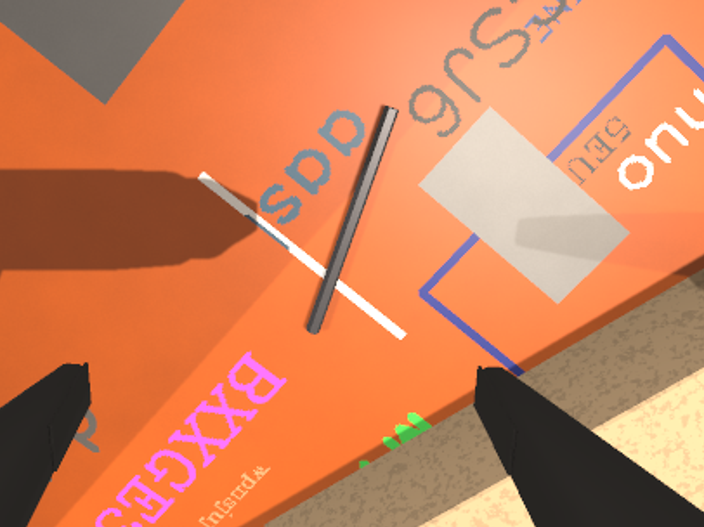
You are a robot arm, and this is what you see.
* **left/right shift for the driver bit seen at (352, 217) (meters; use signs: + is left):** -0.024
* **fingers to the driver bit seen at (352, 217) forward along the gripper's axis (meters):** 0.103
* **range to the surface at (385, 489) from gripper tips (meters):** 0.136
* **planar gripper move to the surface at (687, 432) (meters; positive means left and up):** (-0.124, -0.057)
